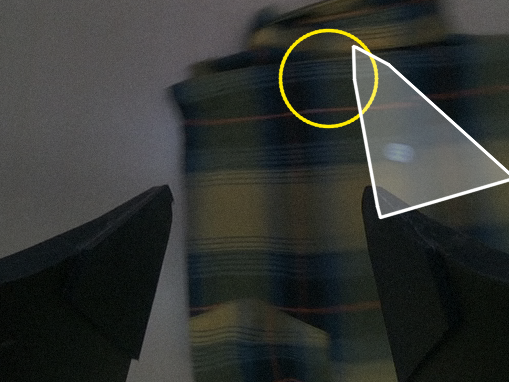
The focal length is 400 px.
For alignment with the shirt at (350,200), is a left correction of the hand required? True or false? false
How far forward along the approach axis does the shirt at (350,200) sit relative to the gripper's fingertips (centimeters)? 6.3 cm
